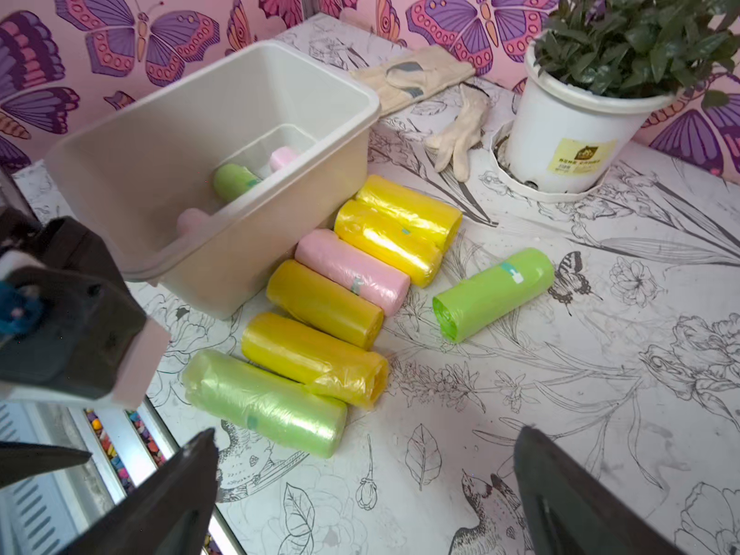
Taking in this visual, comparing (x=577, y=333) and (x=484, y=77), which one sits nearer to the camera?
(x=577, y=333)

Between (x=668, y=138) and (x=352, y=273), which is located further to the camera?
(x=668, y=138)

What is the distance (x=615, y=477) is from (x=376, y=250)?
0.30 metres

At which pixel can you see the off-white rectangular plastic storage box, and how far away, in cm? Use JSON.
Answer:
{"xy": [229, 259], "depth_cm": 29.4}

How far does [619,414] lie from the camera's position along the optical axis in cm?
30.7

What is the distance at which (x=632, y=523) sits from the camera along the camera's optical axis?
62 mm

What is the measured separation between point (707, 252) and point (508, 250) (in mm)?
241

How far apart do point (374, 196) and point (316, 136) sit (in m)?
0.14

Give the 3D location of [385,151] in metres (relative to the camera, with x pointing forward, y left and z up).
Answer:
(0.504, -0.024, 0.191)

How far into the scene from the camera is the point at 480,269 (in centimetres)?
39.1

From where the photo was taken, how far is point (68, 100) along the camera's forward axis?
561 mm

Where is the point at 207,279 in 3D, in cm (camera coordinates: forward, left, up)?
(29.1, 15.2, -0.2)

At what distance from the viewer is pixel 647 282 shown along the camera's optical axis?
0.37 m

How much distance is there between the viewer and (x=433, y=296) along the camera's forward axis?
0.38 meters

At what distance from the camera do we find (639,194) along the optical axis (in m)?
0.44

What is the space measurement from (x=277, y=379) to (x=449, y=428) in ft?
0.56

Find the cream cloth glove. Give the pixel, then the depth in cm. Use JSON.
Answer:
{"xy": [412, 76], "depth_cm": 57.6}

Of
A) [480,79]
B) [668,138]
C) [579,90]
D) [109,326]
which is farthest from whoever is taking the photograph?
[480,79]

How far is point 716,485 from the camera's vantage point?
0.909 feet
